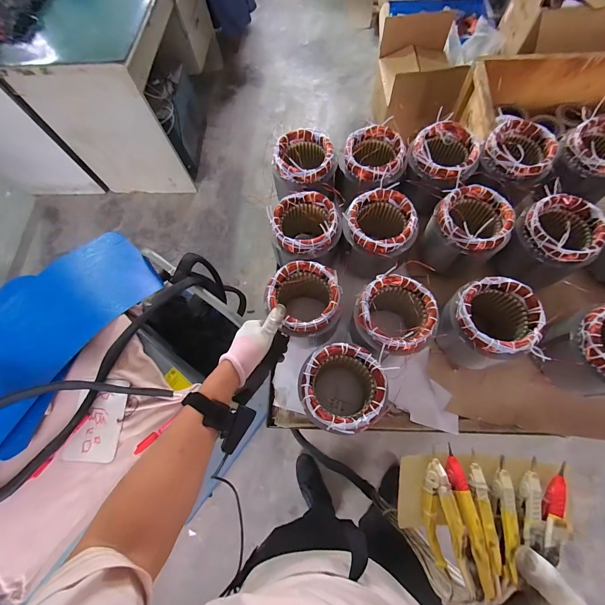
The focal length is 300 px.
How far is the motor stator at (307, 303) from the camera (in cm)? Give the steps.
Endpoints: (310, 261), (310, 344)
Real size ≈ 17.6 cm
Size in pixels = 344 − 261 = 83 px
Depth = focal length × real size / size in pixels = 300 × 17.6 / 83 = 63.6 cm
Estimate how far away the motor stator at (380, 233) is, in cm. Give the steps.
Endpoints: (373, 189), (373, 278)
Real size ≈ 19.9 cm
Size in pixels = 278 − 189 = 89 px
Depth = focal length × real size / size in pixels = 300 × 19.9 / 89 = 67.1 cm
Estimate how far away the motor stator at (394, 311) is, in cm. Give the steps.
Endpoints: (352, 316), (438, 316)
Real size ≈ 17.6 cm
Size in pixels = 438 − 352 = 86 px
Depth = focal length × real size / size in pixels = 300 × 17.6 / 86 = 61.4 cm
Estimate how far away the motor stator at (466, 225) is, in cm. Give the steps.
Endpoints: (494, 191), (438, 273)
Real size ≈ 21.6 cm
Size in pixels = √((494 − 438)² + (273 − 191)²) = 99 px
Depth = focal length × real size / size in pixels = 300 × 21.6 / 99 = 65.5 cm
